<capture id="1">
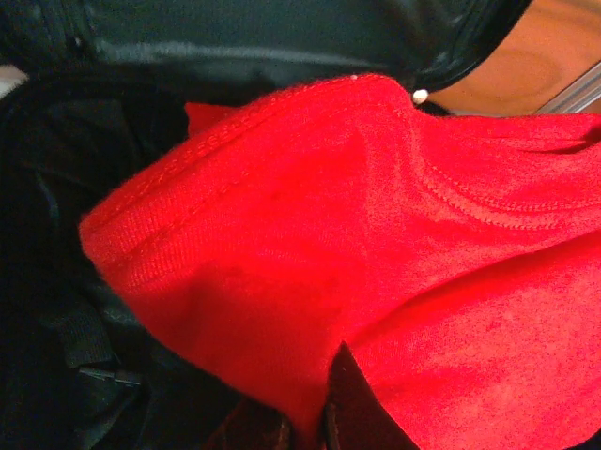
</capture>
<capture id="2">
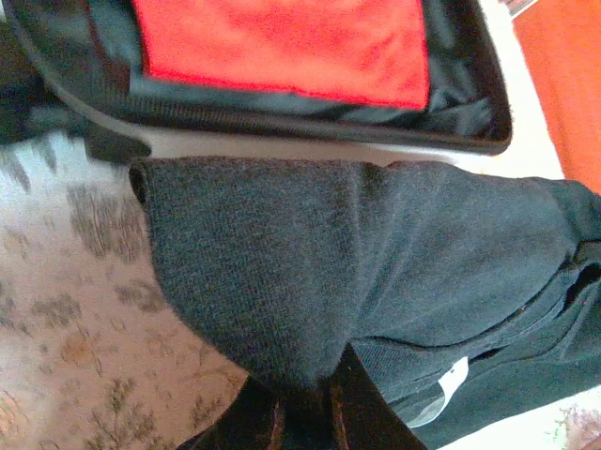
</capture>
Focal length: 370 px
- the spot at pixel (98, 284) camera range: 21cm
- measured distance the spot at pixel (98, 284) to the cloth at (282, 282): 17cm
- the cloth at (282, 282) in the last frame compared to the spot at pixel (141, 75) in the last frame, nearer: The cloth at (282, 282) in the last frame
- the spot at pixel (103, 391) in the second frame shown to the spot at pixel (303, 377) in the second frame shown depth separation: 12cm
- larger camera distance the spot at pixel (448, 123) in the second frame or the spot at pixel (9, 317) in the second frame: The spot at pixel (448, 123) in the second frame
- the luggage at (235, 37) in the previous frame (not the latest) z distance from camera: 25cm
